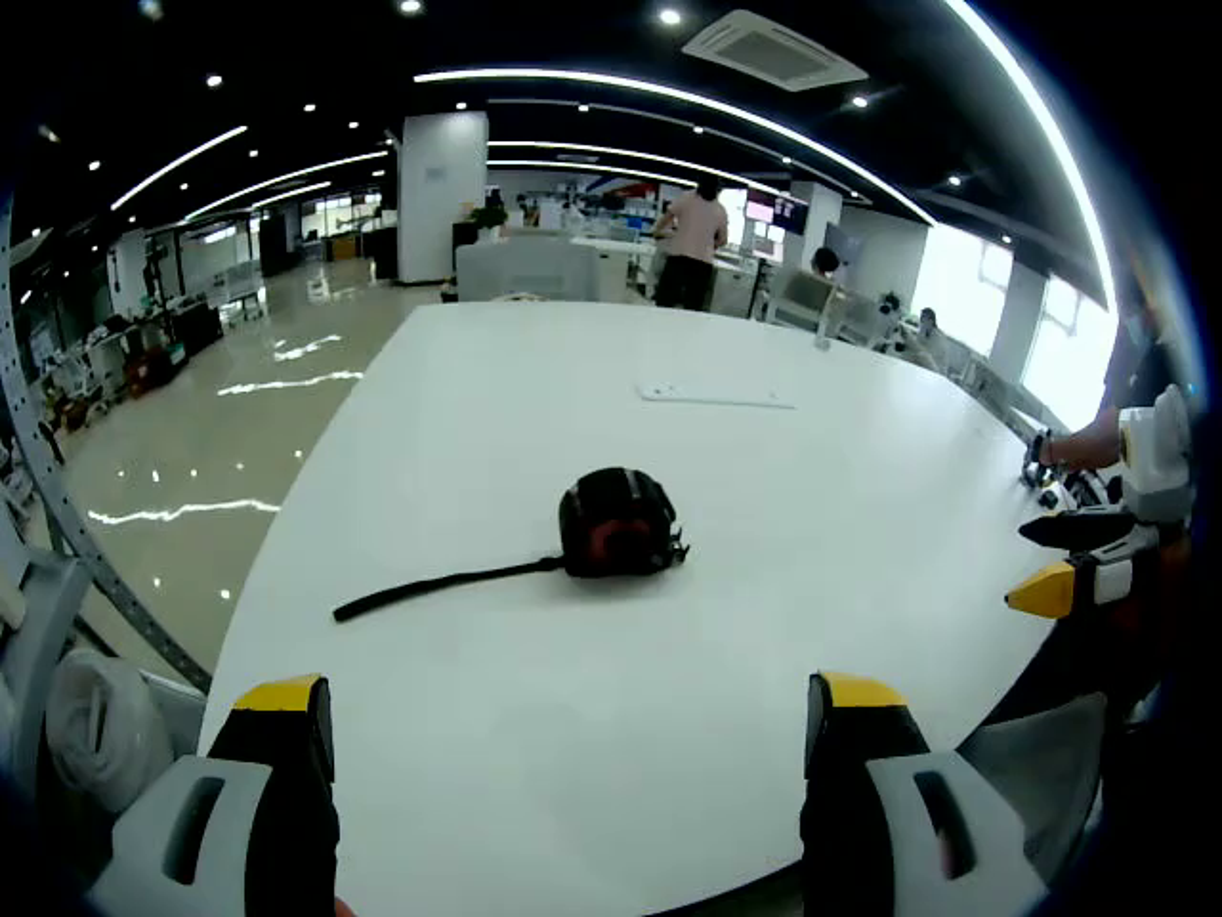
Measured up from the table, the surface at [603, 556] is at 3.0 centimeters.
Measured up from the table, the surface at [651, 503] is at 7.8 centimeters.
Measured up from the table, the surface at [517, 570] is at 0.0 centimeters.
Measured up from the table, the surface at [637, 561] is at 2.2 centimeters.
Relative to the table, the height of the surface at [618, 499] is 8.0 centimeters.
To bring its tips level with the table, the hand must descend 14.3 centimeters.
